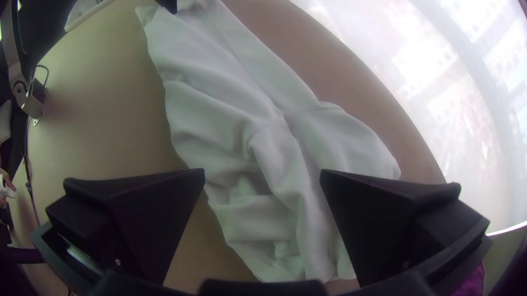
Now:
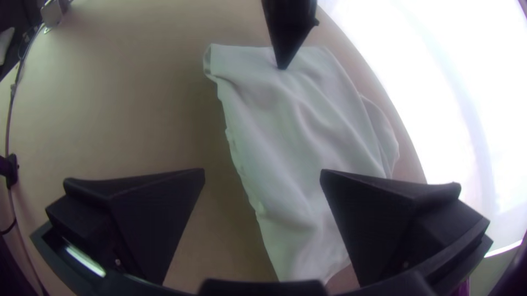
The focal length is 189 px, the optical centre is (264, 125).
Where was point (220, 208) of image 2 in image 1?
[219, 269]
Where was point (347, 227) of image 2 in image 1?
on the gripper
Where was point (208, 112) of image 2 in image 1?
hidden
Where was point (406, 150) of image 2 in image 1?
[416, 152]
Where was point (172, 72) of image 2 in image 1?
[146, 155]
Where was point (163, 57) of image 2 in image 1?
[134, 139]
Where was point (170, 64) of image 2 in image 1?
[142, 146]
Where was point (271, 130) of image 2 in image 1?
[239, 214]
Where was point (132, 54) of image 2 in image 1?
[109, 142]
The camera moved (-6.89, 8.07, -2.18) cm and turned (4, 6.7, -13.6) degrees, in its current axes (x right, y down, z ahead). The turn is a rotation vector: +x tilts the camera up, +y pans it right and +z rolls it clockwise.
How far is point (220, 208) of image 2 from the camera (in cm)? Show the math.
In image 1: (219, 269)
Lens distortion: too large to triangulate
Depth by eye ≈ 17.3 cm
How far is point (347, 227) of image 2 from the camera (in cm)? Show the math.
In image 1: it moves with the camera, so can't triangulate
Depth by eye ≈ 7.3 cm
